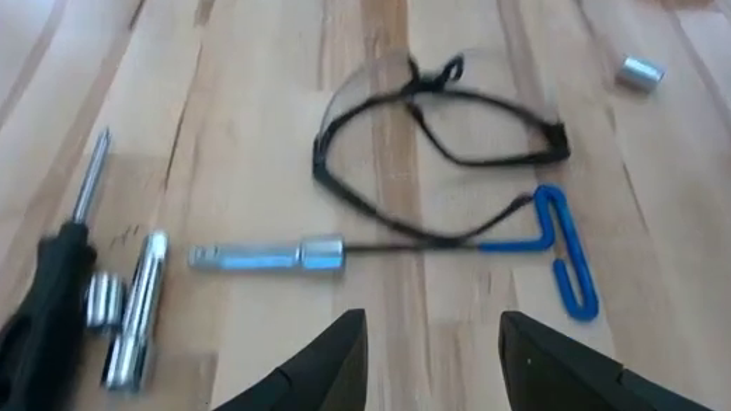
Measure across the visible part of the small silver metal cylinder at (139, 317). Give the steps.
Real size ≈ 7.2 cm
Opposite edges: (119, 391), (164, 233)
Size in the image = √((164 − 119)² + (391 − 233)²) = 164 px
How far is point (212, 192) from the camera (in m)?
0.231
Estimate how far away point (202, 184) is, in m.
0.233
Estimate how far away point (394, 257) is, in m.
0.223
